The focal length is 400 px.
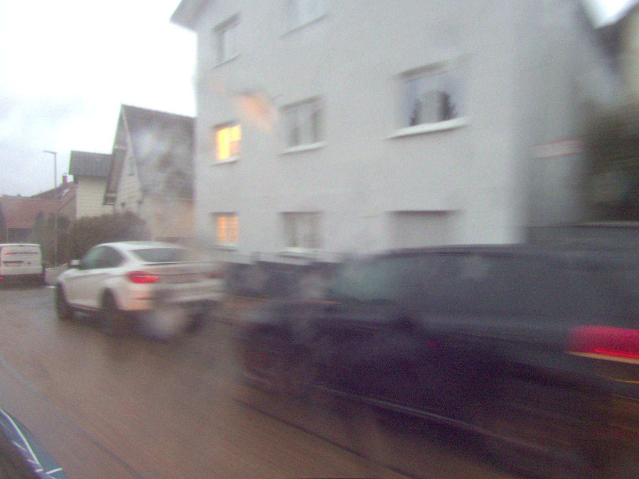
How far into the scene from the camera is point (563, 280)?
2.38 m

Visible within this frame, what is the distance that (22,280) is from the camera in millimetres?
17321

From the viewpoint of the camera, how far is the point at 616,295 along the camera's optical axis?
226cm

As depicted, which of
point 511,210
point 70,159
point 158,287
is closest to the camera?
point 511,210

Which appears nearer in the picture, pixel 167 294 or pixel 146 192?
pixel 167 294

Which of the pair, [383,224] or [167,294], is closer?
[167,294]

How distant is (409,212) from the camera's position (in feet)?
25.3

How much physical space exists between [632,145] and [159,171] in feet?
61.9

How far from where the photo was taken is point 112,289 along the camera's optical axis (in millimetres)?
6701

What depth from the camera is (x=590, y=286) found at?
91.1 inches

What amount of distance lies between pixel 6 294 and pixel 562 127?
17792 millimetres

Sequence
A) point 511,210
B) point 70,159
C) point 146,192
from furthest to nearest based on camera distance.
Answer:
point 70,159 > point 146,192 > point 511,210

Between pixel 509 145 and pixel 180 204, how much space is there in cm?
1615

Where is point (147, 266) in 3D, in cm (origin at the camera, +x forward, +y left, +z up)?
(661, 278, -43)

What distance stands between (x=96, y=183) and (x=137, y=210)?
13.6 m

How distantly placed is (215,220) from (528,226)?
30.5ft

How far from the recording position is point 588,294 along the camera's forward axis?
7.55 ft

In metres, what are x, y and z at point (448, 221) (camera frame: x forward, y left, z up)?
(7.15, -2.35, 0.33)

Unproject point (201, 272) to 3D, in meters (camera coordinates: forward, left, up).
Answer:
(7.19, 2.08, -0.56)

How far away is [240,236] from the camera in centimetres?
1151

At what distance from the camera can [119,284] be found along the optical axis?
6614 millimetres

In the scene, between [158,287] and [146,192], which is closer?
[158,287]

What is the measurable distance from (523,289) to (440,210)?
4777 millimetres
